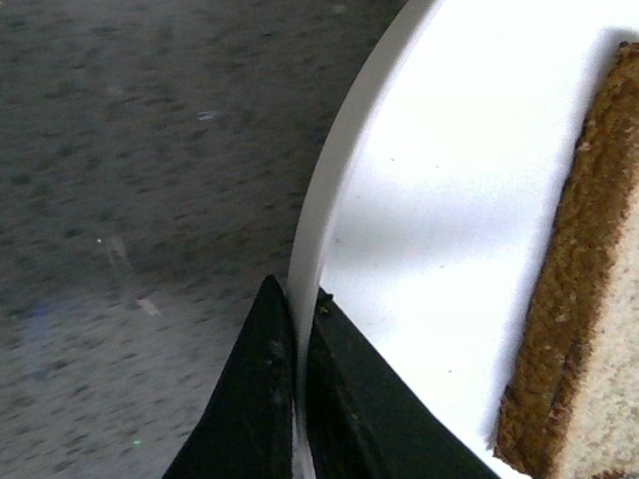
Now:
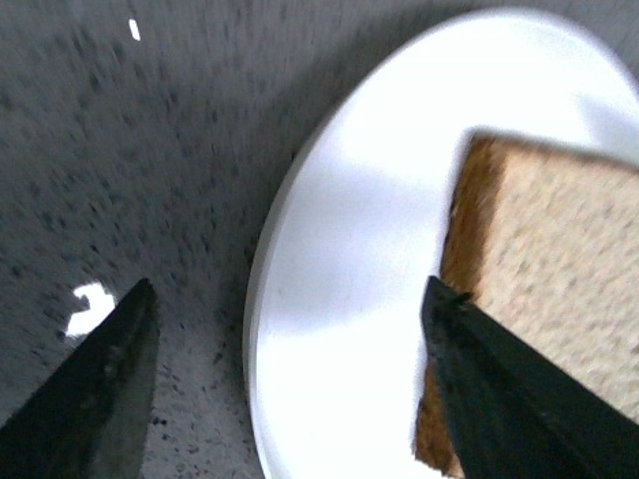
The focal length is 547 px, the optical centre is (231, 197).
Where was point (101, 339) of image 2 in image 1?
on the gripper
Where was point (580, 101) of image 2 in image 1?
out of view
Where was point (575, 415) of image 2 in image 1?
on the gripper
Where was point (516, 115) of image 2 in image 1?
out of view
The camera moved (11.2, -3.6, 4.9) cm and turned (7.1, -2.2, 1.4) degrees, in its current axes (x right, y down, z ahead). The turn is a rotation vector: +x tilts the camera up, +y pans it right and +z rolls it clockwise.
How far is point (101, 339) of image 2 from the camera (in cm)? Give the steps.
Match in image 1: it moves with the camera, so can't triangulate
Depth by eye ≈ 8.2 cm
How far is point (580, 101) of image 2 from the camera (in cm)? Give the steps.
Match in image 1: out of view, so can't triangulate
Depth by eye ≈ 19.0 cm
